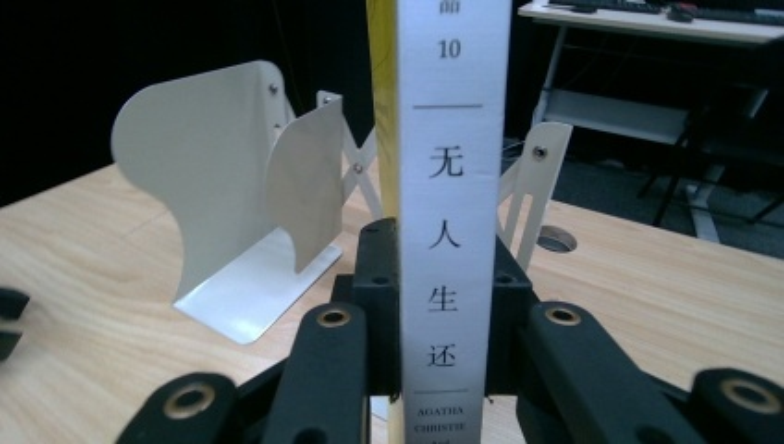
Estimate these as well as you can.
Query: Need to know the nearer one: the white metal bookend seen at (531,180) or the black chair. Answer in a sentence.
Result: Depth-wise, of the white metal bookend seen at (531,180) and the black chair, the nearer is the white metal bookend.
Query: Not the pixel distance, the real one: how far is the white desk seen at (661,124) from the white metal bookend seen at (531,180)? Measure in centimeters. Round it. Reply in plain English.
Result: Straight-line distance, the white desk seen at (661,124) to the white metal bookend seen at (531,180): 172 cm.
